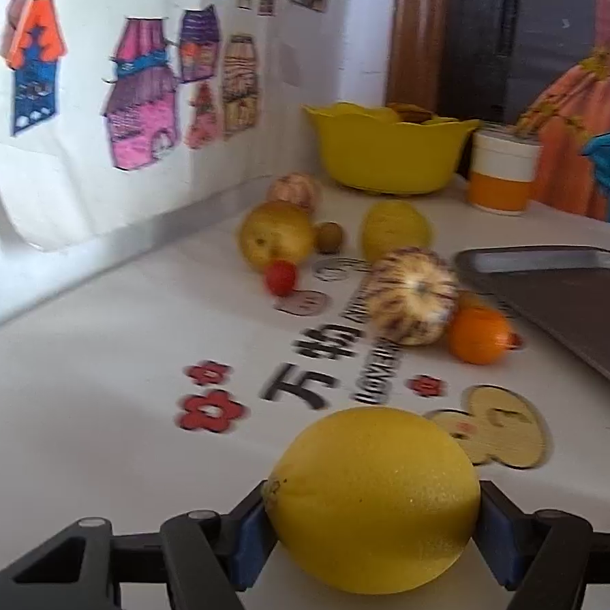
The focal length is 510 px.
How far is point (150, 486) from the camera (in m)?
0.170
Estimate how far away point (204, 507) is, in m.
0.166
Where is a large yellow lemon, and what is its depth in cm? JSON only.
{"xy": [373, 498], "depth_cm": 11.9}
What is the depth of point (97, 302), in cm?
26.3
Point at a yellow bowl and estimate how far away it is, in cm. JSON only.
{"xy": [369, 150], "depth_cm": 52.0}
